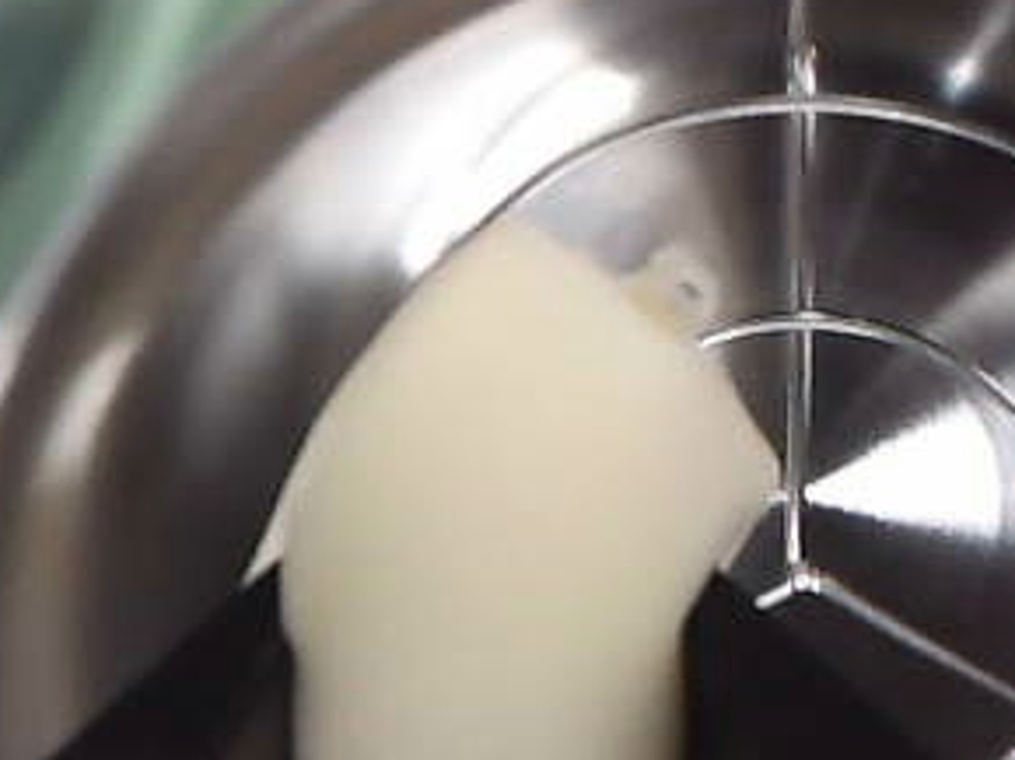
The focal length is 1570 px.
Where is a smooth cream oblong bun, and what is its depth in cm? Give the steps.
Pixel: (526, 478)
Endpoints: (285, 594), (682, 710)
Size in pixels = sqrt((682 - 285)^2 + (710 - 594)^2) = 414 px
Actual size: about 2.7 cm
Depth = focal length * actual size / size in pixels = 1570 * 2.7 / 414 = 10.2 cm
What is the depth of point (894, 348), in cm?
17.7
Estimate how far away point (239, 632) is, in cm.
10.5
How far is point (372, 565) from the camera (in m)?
0.10
